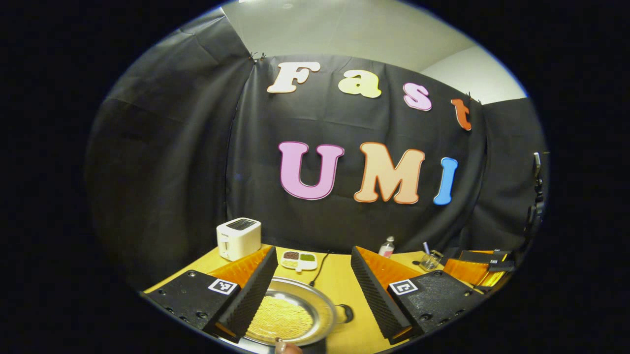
Find the depth of pixel (x=292, y=186). I need it in millimetres. Roughly is fine.
708 mm.

Give me the depth of pixel (x=393, y=131). I need it in millimetres. Roughly is fine.
Estimated at 614 mm.

How far is it from pixel (x=393, y=131) over to pixel (x=292, y=186)? I need it in millimetres. Roughly is fine.
It comes to 542 mm.

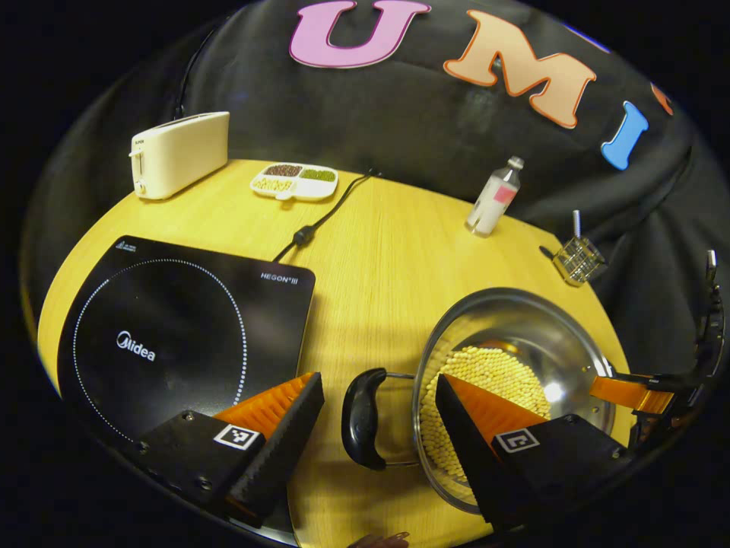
Find the depth of the steel pot at (x=516, y=335). I need it in millimetres. Roughly is fine.
219 mm.

Give me the depth of the round wooden table at (x=382, y=250). I need it in millimetres. Roughly is fine.
Estimated at 327 mm.

How far is it from pixel (x=443, y=101) over to the steel pot at (x=516, y=335)? I need it in millimetres. Roughly is fine.
It comes to 491 mm.

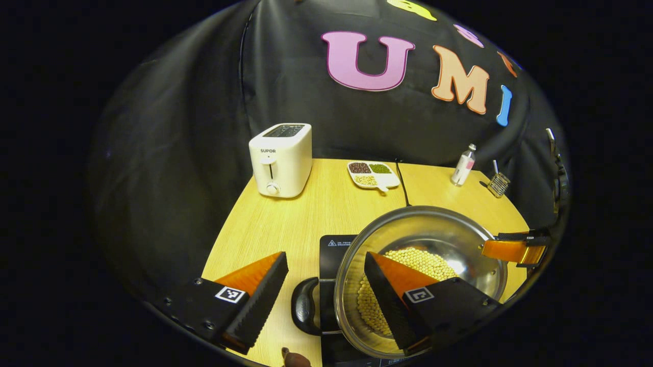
Find the depth of the induction cooktop at (x=334, y=247). I need it in millimetres. Roughly is fine.
213 mm.

Give me the depth of the pot at (x=423, y=244). I need it in millimetres. Roughly is fine.
Estimated at 193 mm.

How far is it from the pot at (x=423, y=244) over to the induction cooktop at (x=334, y=247)? I need it in millimetres. Roughly is fine.
It comes to 131 mm.

